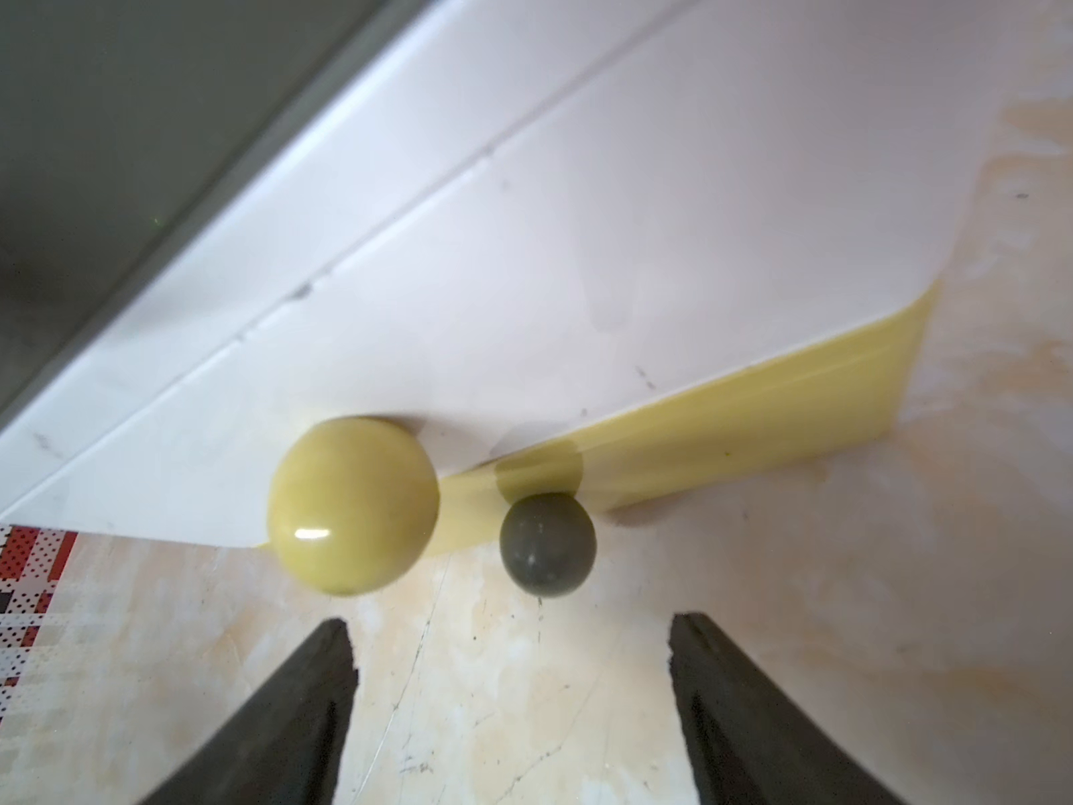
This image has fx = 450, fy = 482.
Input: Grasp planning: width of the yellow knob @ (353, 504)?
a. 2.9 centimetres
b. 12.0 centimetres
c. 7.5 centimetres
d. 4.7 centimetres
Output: a.
